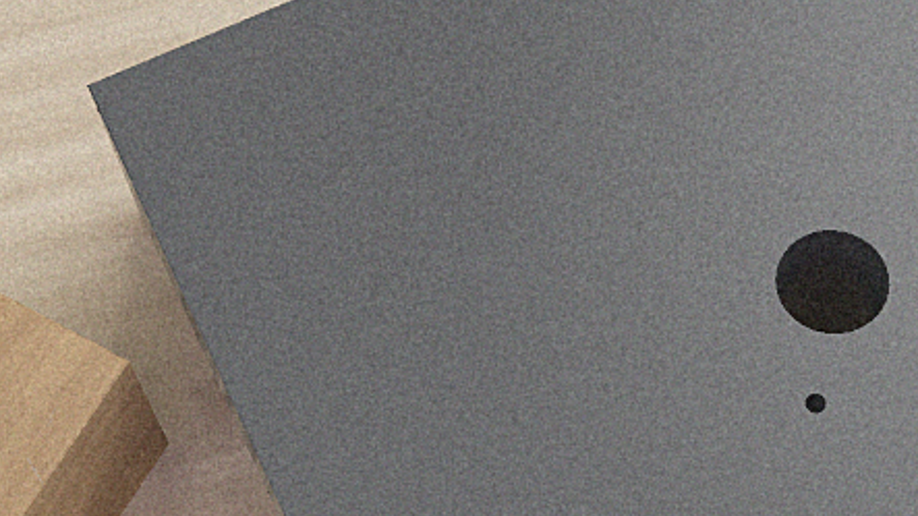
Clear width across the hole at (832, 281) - 24 millimetres
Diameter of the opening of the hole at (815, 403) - 4 millimetres
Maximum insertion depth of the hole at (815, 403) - 6 millimetres
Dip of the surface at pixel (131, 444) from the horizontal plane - 90 deg
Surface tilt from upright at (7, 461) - 90 deg
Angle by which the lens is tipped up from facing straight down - 25 deg
